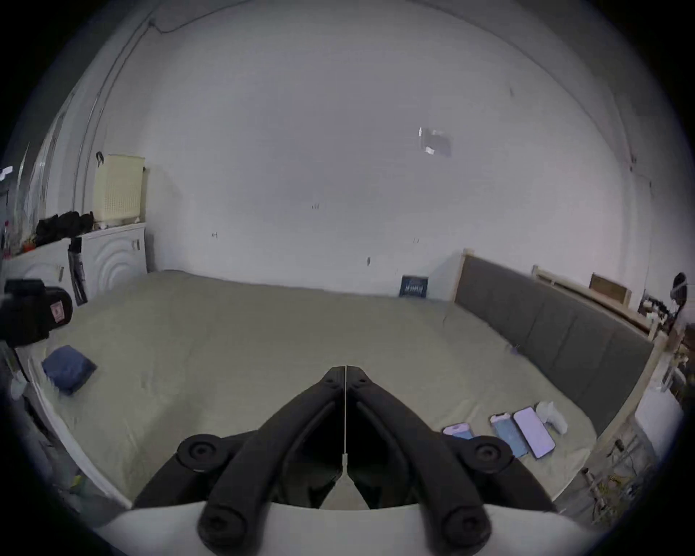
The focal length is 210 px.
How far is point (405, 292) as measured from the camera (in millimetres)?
1240

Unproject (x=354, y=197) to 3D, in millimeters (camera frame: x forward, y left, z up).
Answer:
(1081, -37, 448)

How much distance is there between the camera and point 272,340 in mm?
606

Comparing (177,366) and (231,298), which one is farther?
(231,298)

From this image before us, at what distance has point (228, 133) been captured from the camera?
91.4 centimetres

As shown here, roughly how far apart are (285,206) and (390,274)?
0.72 m

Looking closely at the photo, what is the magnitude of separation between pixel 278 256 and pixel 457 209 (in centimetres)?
111.8

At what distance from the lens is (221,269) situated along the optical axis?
3.751 ft

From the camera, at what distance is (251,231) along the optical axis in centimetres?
109.5

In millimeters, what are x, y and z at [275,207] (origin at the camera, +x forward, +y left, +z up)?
(1070, 406, 397)

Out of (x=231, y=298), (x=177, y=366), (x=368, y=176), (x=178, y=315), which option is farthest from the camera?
(x=368, y=176)

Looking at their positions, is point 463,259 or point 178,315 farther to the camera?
point 463,259

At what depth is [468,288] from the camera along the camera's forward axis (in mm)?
1033

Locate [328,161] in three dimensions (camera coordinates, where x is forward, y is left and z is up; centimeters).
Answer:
(101.7, 10.5, 64.8)

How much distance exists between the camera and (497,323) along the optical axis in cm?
74.3

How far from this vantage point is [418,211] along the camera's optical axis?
43.94 inches

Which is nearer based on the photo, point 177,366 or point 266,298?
point 177,366

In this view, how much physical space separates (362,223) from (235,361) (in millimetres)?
922

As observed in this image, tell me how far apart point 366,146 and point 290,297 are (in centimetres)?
92.0

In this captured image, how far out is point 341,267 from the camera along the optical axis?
1.18 metres

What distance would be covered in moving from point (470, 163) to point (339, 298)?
3.874 ft

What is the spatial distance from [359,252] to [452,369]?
0.80 meters

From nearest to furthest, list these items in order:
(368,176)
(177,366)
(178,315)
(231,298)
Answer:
1. (177,366)
2. (178,315)
3. (231,298)
4. (368,176)
